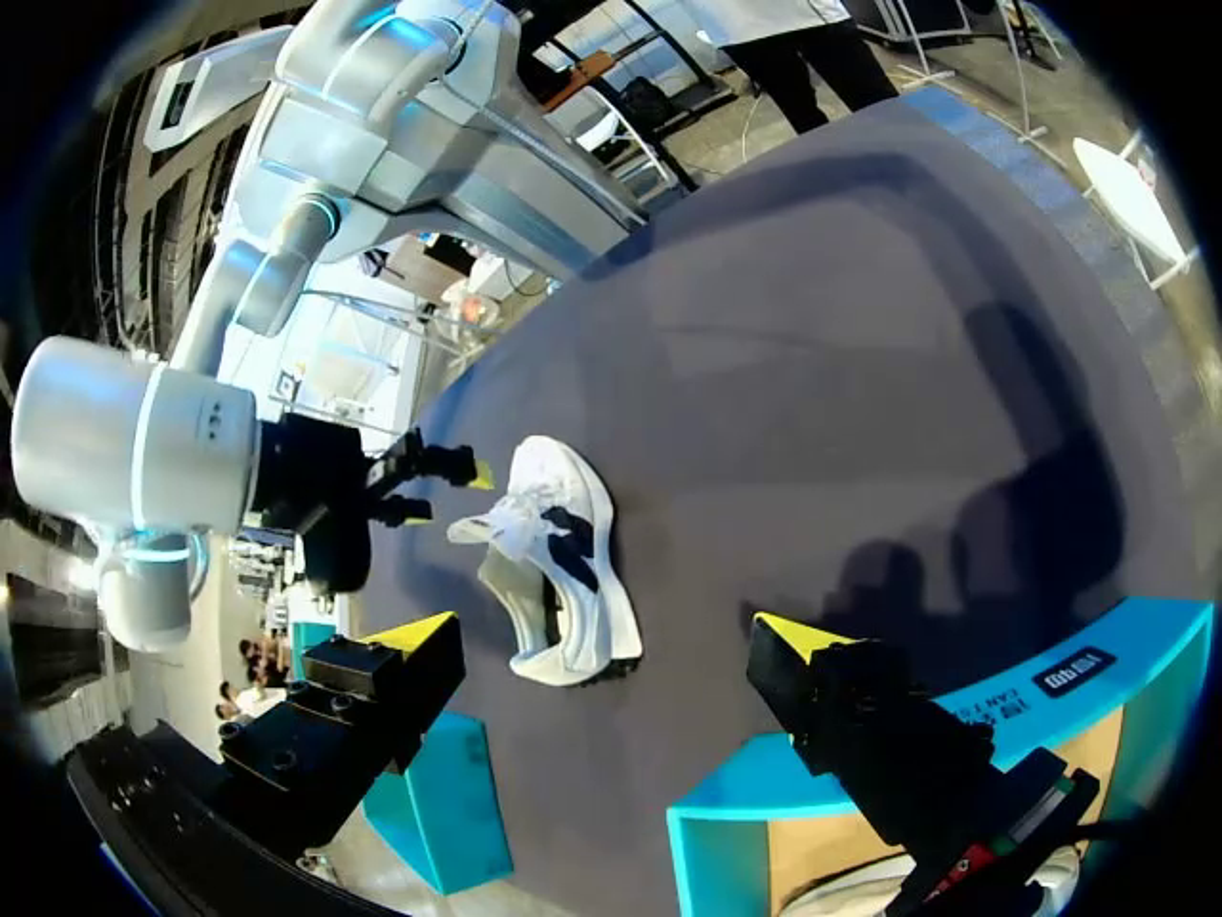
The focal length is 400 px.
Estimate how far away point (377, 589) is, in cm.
87.2
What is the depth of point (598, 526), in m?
0.423
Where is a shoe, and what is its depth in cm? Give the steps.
Position in the image: (545, 533)
Opposite edges: (491, 591), (610, 534)
Size in the image = sqrt((610 - 491)**2 + (591 - 534)**2) = 132 px
Physical size ~ 13.7 cm
Distance = focal length * physical size / size in the image = 400 * 13.7 / 132 = 41.5 cm
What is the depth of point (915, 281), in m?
0.265
